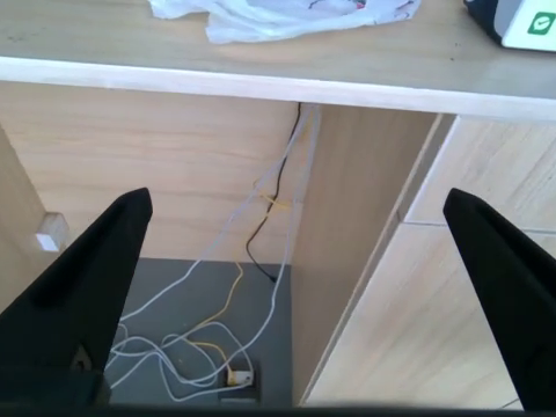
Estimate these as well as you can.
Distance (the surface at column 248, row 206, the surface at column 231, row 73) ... 31.7 inches.
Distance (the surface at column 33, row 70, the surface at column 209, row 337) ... 37.6 inches.
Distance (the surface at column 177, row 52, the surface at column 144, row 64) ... 1.1 inches.
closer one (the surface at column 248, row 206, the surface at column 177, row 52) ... The surface at column 177, row 52.
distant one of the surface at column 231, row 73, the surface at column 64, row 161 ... The surface at column 64, row 161.
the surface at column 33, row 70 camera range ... 11.0 inches.
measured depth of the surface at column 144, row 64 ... 11.1 inches.
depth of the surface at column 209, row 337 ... 43.5 inches.
